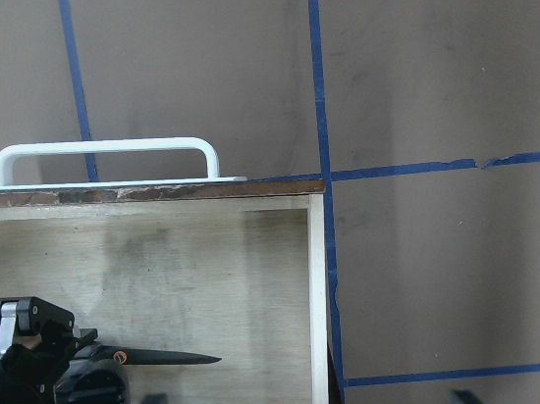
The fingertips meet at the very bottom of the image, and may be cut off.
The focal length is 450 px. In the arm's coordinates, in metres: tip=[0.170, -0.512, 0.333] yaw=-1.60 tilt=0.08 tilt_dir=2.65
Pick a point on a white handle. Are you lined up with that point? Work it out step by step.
White handle: at (9, 155)
Going straight down, the gripper lands at: (294, 262)
Error right in the picture ~ -0.212 m
Error up in the picture ~ 0.090 m
Picture right, in the arm's axes = (cos(yaw), sin(yaw)) = (cos(-1.60), sin(-1.60)) = (-0.029, -1.000)
Picture up, in the arm's axes = (-sin(yaw), cos(yaw)) = (1.000, -0.029)
Move = error right * picture right + error up * picture up = -0.212 * (-0.029, -1.000) + 0.090 * (1.000, -0.029) = (0.096, 0.209) m
Goal = tip + move = (0.170, -0.512) + (0.096, 0.209) = (0.266, -0.303) m
Distance to move = sqrt(0.096**2 + 0.209**2) = 0.230 m
Lined up (within 0.02 m)? 0.230 >= 0.02, so no
